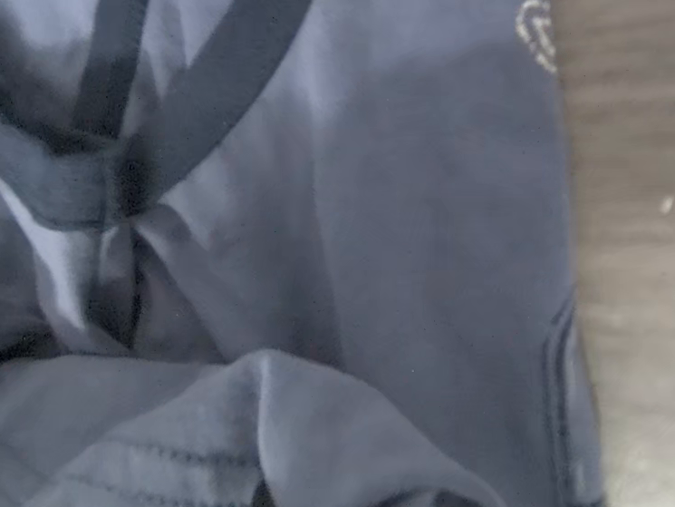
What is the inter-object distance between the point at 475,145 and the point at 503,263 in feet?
0.078

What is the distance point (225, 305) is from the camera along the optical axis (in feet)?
0.503

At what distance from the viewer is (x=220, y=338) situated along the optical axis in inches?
6.09

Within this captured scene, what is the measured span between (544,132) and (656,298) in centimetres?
3.8

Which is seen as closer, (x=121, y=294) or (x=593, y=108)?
(x=593, y=108)

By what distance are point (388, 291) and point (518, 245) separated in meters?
0.030

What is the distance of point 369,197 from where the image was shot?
13.1cm

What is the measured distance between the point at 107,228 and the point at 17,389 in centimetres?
4.5

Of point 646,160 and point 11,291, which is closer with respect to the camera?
point 646,160

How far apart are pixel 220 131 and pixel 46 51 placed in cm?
6.0

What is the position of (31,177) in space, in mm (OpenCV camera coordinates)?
(-81, -19, 162)

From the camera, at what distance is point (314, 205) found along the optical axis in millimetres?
138

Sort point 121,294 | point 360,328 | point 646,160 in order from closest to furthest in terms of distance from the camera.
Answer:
point 646,160
point 360,328
point 121,294

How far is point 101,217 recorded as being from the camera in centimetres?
15.9

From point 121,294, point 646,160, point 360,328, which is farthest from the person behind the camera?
point 121,294

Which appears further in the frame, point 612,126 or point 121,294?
point 121,294

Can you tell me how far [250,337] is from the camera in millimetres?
152

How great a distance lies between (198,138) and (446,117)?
0.060 metres

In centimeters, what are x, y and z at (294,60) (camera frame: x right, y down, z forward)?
(-0.9, -4.0, 13.1)

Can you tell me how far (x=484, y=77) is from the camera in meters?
0.119

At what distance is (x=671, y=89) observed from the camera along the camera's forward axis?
0.366ft

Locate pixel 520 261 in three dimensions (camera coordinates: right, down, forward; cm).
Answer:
(3.8, 0.1, 12.7)

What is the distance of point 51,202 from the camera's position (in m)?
0.161
